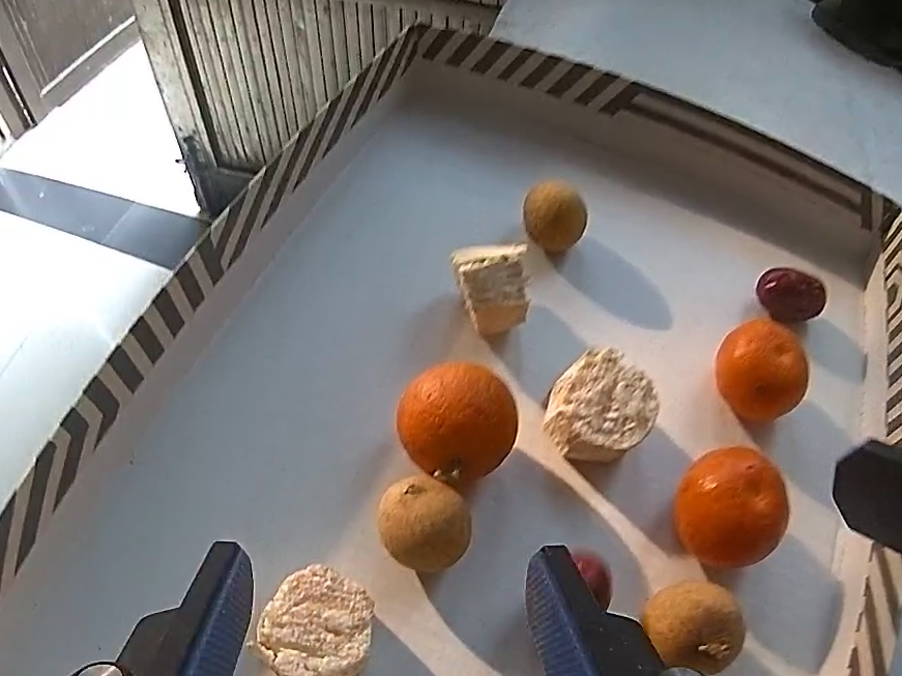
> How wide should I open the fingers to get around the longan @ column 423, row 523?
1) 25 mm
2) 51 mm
1) 25 mm
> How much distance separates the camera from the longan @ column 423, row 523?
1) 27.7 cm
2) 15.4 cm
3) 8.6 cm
2) 15.4 cm
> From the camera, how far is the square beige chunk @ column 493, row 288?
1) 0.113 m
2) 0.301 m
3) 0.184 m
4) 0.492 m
3) 0.184 m
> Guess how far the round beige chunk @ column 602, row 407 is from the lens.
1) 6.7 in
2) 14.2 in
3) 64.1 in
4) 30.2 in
1) 6.7 in
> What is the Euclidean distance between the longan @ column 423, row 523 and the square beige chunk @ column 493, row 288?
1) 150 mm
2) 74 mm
2) 74 mm
